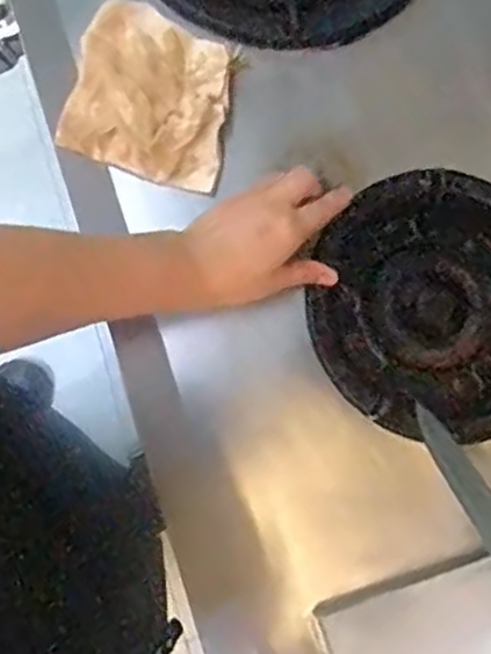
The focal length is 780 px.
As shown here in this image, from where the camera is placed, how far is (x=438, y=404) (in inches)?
25.18

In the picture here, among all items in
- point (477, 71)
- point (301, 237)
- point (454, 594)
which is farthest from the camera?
point (477, 71)

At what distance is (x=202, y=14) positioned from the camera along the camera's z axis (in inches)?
24.66

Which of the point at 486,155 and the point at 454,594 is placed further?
the point at 486,155

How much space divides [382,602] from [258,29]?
0.47 meters

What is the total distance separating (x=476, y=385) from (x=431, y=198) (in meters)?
0.15

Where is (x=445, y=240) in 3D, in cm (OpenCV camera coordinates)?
(16.0, -7.1, 63.8)

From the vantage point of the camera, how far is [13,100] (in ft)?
4.65

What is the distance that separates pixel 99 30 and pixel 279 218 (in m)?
0.23

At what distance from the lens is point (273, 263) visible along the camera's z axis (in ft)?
1.79

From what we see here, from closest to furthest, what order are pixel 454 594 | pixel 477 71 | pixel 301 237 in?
pixel 301 237 < pixel 454 594 < pixel 477 71

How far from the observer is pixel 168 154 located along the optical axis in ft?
1.96

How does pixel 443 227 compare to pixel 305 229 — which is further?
pixel 443 227

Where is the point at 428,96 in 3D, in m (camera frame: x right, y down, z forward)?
(0.172, -0.217, 0.727)

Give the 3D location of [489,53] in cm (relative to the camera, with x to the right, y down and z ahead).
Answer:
(22.7, -25.5, 72.0)

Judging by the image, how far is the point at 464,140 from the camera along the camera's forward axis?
0.73 m

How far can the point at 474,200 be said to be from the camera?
2.081 feet

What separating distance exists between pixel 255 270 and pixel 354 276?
4.98 inches

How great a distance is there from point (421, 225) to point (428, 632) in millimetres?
308

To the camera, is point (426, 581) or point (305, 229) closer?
point (305, 229)

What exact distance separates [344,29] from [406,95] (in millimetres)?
106

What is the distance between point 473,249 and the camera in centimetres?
64.0

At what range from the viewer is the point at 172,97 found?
1.985ft
